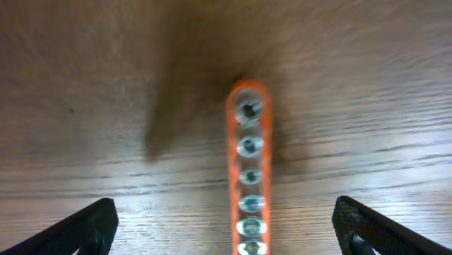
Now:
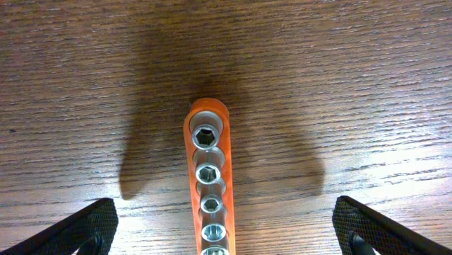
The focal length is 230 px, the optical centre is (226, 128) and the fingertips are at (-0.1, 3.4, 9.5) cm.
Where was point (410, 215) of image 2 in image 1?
[442, 199]
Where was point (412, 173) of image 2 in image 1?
[446, 155]
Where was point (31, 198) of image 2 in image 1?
[83, 173]
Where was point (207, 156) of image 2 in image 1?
[247, 131]
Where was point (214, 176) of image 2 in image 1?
[253, 150]
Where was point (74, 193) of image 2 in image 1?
[121, 168]
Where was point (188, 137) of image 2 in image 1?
[230, 112]
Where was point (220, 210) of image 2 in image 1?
[258, 183]
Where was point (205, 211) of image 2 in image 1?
[244, 183]
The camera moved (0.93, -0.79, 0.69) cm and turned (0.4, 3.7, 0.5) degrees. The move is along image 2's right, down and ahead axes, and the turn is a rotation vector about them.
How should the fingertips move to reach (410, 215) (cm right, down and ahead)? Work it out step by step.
In image 1: (442, 199)
Lens distortion: small
Without the rotation = (442, 199) rotated by (-0.4, -3.7, -0.5) degrees = (417, 195)
Disparity in y = 195 - 215 = -20 px
Pixels from centre = 195 - 128 = 67 px
Depth = (focal length · move down - pixels from centre · move ahead) / disparity = (230 · (-0.79) - 67 · 0.69) / (-20) = (-181.7 - 46.23) / (-20) = -227.93 / (-20) = 11.4 cm
Right of the camera = (x - centre x) · depth / focal length = (410 - 226) · 11.4 / 230 = 9.1 cm
Down from the camera = (y - centre y) · depth / focal length = (215 - 128) · 11.4 / 230 = 4.3 cm
From the fingertips = (right, down, depth) - fingertips = (9.1, 4.3, 11.4) - (-0.1, 3.4, 9.5) = (9.2, 0.9, 1.9) cm
Between the fingers? no
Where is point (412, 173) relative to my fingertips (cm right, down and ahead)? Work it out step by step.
In image 1: (446, 155)
Lens distortion: small
Without the rotation = (446, 155) rotated by (-0.4, -3.7, -0.5) degrees = (420, 153)
Disparity in y = 153 - 173 = -20 px
Pixels from centre = 153 - 128 = 25 px
Depth = (focal length · move down - pixels from centre · move ahead) / disparity = (230 · (-0.79) - 25 · 0.69) / (-20) = (-181.7 - 17.25) / (-20) = -198.95 / (-20) = 9.9 cm
Right of the camera ≈ 8.2 cm
Down from the camera ≈ 2.0 cm
From the fingertips = (right, down, depth) - fingertips = (8.2, 2.0, 9.9) - (-0.1, 3.4, 9.5) = (8.3, -1.4, 0.4) cm
Between the fingers? no
